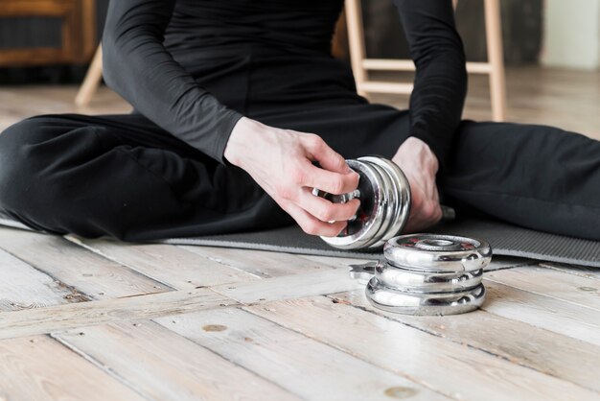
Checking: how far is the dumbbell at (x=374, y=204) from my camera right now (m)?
2.048 meters.
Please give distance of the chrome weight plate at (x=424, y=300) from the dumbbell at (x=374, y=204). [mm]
234 millimeters.
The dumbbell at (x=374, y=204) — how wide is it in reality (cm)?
13.4 centimeters.
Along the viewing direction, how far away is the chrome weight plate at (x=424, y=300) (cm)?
185.5 centimeters.
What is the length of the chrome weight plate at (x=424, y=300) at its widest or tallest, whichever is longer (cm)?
14.7 centimeters.
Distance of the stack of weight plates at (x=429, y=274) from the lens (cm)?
185.1 centimeters.
